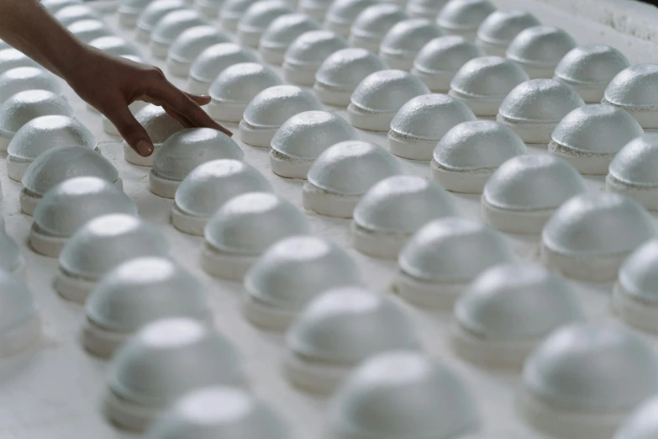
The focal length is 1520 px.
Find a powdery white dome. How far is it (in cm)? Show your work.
Pixel: (166, 368)
Opposite edges: (104, 402), (225, 340)
Apparent size = sqrt((225 - 104)^2 + (402 - 340)^2) = 136 px
True size ≈ 11.5 cm
Distance from the camera = focal length * true size / apparent size = 1520 * 11.5 / 136 = 128.5 cm
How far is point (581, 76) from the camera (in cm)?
186.9
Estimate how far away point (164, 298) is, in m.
1.369
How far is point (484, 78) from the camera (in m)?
1.863
